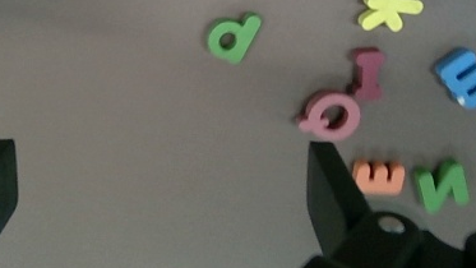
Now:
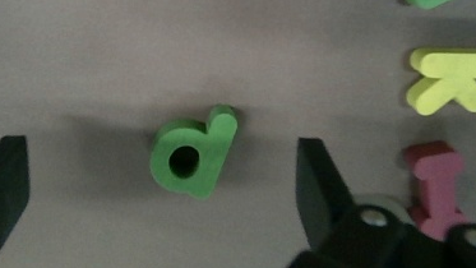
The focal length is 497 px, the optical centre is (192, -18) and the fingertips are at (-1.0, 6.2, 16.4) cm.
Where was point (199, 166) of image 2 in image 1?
[236, 44]
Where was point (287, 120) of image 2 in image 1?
[288, 25]
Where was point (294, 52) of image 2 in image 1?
out of view
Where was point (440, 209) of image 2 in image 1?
[368, 84]
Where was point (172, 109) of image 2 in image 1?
[223, 11]
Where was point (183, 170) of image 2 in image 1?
[226, 46]
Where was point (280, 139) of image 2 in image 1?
[282, 35]
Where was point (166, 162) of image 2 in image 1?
[217, 39]
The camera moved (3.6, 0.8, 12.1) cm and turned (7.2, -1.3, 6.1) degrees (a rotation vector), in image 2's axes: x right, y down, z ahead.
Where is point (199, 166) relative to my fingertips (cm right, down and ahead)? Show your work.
In image 1: (236, 44)
Lens distortion: small
Corrected for the turn = (236, 44) rotated by (-7.2, 1.3, -6.1) degrees = (258, 103)
Disparity in y = 103 - 166 = -63 px
Pixels from centre = 103 - (-18) = 121 px
Depth = (focal length · move down - pixels from centre · move ahead) / disparity = (497 · 0.8 - 121 · 12.1) / (-63) = (397.6 - 1464.1) / (-63) = -1066.5 / (-63) = 16.9 cm
Right of the camera = (x - centre x) · depth / focal length = (199 - 192) · 16.9 / 497 = 0.2 cm
Down from the camera = (y - centre y) · depth / focal length = (166 - (-18)) · 16.9 / 497 = 6.3 cm
From the fingertips = (right, down, depth) - fingertips = (0.2, 6.3, 16.9) - (-1.0, 6.2, 16.4) = (1.2, 0.1, 0.5) cm
Would closing now pinch that exact spot? yes
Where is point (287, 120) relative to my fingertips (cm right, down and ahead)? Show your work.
In image 1: (288, 25)
Lens distortion: small
Corrected for the turn = (288, 25) rotated by (-7.2, 1.3, -6.1) degrees = (309, 78)
Disparity in y = 78 - 120 = -42 px
Pixels from centre = 78 - (-18) = 96 px
Depth = (focal length · move down - pixels from centre · move ahead) / disparity = (497 · 0.8 - 96 · 12.1) / (-42) = (397.6 - 1161.6) / (-42) = -764 / (-42) = 18.2 cm
Right of the camera = (x - centre x) · depth / focal length = (287 - 192) · 18.2 / 497 = 3.5 cm
Down from the camera = (y - centre y) · depth / focal length = (120 - (-18)) · 18.2 / 497 = 5.1 cm
From the fingertips = (right, down, depth) - fingertips = (3.5, 5.1, 18.2) - (-1.0, 6.2, 16.4) = (4.5, -1.1, 1.8) cm
Would closing now pinch that exact spot? no
